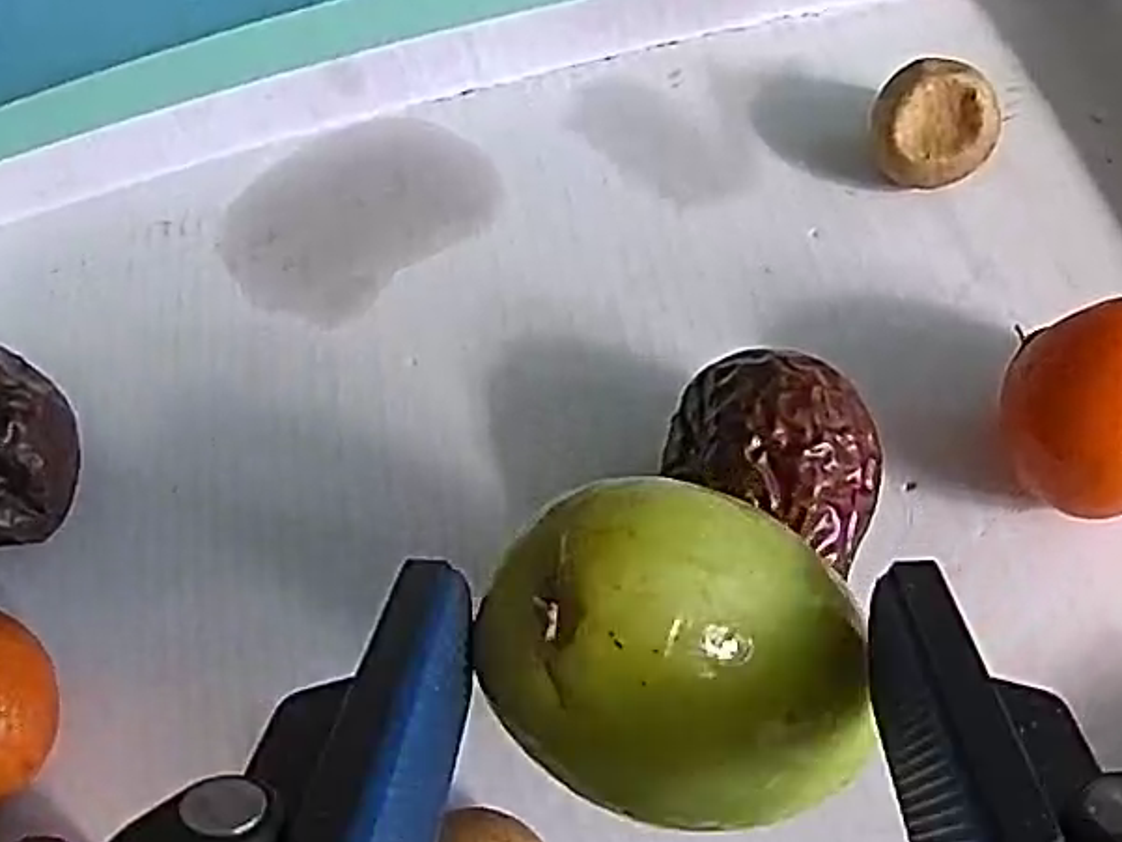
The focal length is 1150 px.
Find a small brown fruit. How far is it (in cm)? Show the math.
Pixel: (939, 114)
Opposite edges: (872, 124), (1001, 124)
Span in the image = 1001 - 872 = 129 px
Physical span ≈ 2.5 cm
Distance from the camera = focal length · physical span / span in the image = 1150 · 2.5 / 129 = 22.3 cm
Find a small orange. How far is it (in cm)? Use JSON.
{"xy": [1115, 392], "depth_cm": 16.0}
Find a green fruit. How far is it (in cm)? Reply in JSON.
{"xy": [669, 645], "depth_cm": 10.9}
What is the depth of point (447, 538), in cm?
19.0
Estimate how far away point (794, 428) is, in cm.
16.0
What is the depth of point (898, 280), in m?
0.211
